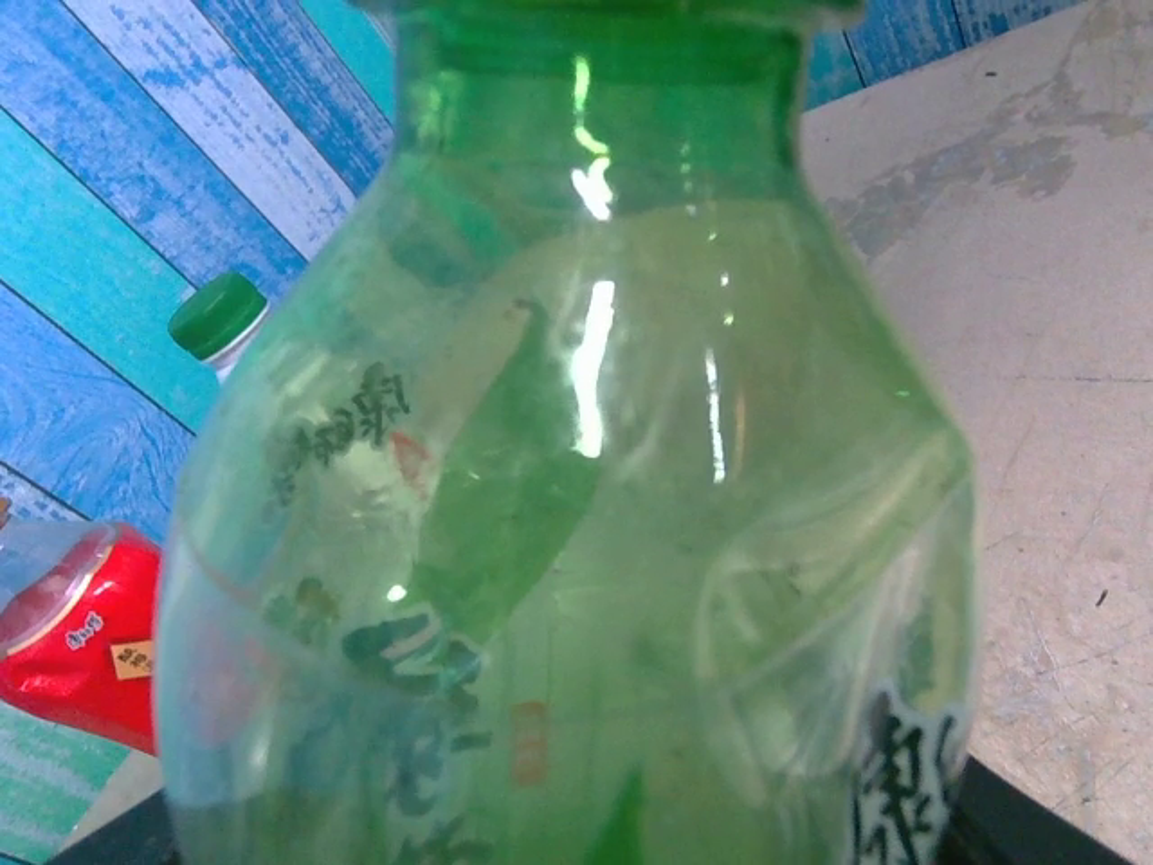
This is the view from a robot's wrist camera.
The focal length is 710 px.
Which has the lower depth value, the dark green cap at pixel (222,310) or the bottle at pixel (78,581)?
bottle

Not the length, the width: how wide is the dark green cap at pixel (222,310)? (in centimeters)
3.9

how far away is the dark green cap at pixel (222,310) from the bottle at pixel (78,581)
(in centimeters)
12.5

